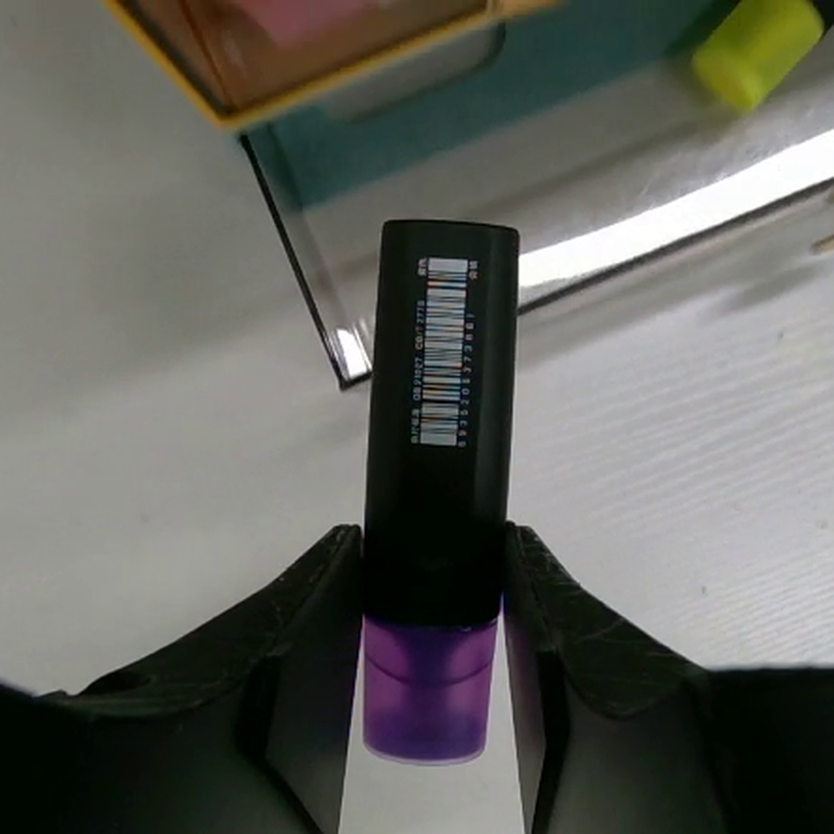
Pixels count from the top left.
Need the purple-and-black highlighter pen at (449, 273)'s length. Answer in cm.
10.0cm
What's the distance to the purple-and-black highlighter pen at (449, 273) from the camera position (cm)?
12.3cm
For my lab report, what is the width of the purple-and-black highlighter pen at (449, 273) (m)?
0.025m
